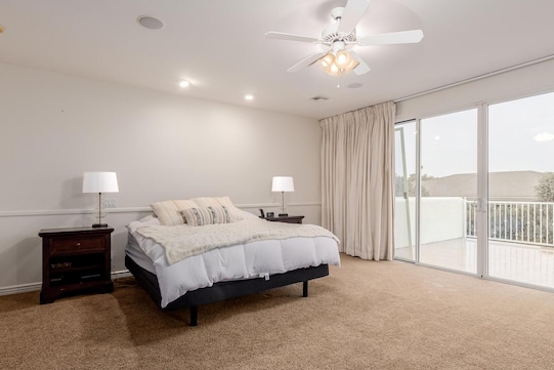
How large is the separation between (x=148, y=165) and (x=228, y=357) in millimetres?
2953

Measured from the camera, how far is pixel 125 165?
13.1 feet

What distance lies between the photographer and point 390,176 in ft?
15.8

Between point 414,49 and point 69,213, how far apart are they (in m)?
4.23

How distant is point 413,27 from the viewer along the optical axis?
2727mm

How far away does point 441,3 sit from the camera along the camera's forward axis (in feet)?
7.90

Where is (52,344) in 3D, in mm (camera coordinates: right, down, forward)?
(-1615, 1150, 2113)

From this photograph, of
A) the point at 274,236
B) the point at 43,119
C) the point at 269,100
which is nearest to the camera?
the point at 274,236

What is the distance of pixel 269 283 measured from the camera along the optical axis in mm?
2856

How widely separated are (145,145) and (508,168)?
15.2ft

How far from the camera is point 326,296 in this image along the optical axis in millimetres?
3211

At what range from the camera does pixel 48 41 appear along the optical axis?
112 inches

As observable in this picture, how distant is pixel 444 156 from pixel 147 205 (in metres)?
4.24

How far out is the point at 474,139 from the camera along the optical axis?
417 cm

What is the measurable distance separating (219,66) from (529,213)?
409 cm

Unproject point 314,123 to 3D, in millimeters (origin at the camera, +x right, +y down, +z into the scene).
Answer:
(721, -1180, 6001)

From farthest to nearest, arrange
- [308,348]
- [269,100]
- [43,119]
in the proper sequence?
[269,100], [43,119], [308,348]

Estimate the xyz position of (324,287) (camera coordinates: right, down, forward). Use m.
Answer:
(0.54, 1.18, 3.52)

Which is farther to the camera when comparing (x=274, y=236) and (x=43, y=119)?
(x=43, y=119)

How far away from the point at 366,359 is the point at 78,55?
3.80 m

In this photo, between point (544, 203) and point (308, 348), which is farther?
point (544, 203)

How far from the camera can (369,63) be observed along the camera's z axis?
11.3 feet

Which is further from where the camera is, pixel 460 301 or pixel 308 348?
pixel 460 301
